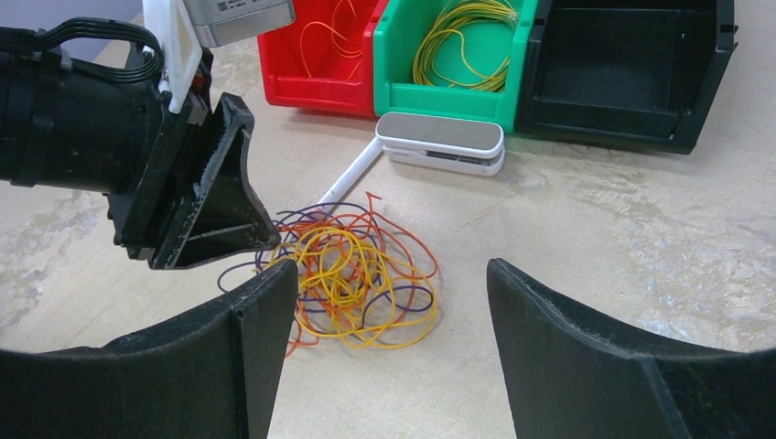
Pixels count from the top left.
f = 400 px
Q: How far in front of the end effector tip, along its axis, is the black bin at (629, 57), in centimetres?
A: 25.0cm
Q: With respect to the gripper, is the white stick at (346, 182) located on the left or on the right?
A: Left
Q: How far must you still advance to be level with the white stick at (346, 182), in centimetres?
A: 16.8cm
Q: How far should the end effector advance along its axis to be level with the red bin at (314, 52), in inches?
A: 12.8in
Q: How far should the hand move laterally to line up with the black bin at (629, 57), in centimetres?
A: Right: 20.7cm
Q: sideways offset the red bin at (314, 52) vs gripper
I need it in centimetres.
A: Left: 8.5cm
